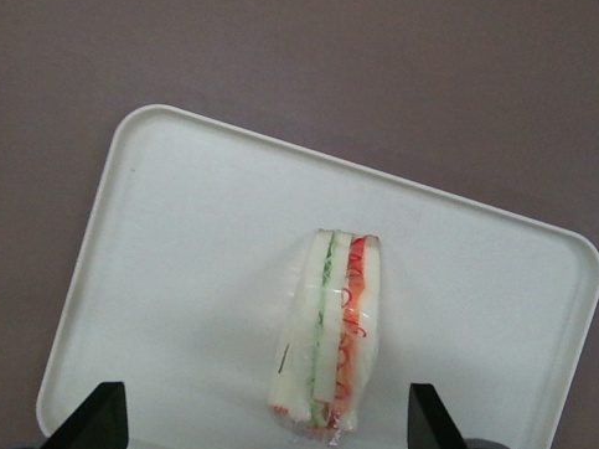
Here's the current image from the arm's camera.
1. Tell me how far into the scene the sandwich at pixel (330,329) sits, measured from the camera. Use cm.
31.1 cm
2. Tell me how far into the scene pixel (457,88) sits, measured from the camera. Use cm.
36.2 cm
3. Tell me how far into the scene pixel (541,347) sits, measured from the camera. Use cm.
36.1 cm
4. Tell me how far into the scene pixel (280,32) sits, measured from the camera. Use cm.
36.2 cm
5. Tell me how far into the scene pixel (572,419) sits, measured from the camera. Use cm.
36.2 cm
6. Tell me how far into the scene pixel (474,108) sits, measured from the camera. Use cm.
36.2 cm
